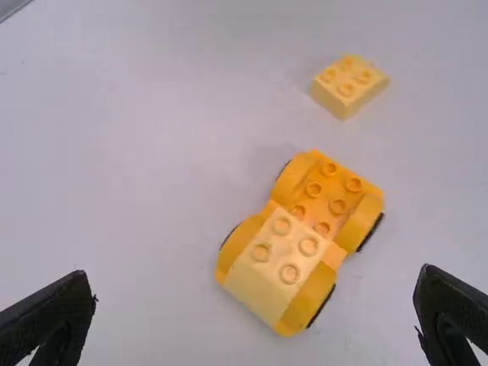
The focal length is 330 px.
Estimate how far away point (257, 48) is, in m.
0.27
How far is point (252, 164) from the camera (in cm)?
22.2
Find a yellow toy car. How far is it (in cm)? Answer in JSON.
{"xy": [281, 246], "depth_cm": 15.9}
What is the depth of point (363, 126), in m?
0.23
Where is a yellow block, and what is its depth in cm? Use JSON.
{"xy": [349, 87], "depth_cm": 22.0}
